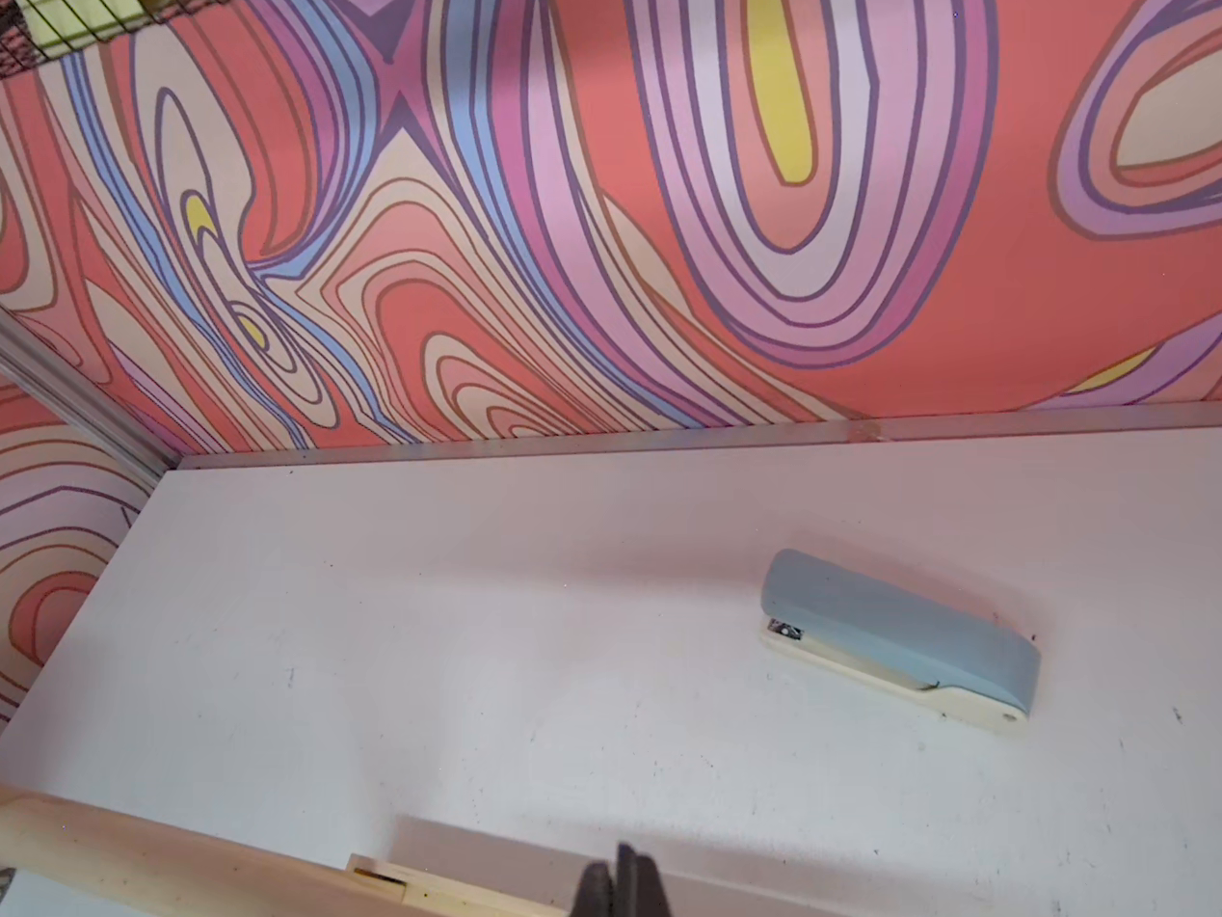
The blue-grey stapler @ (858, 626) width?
Approximately 5.9 cm

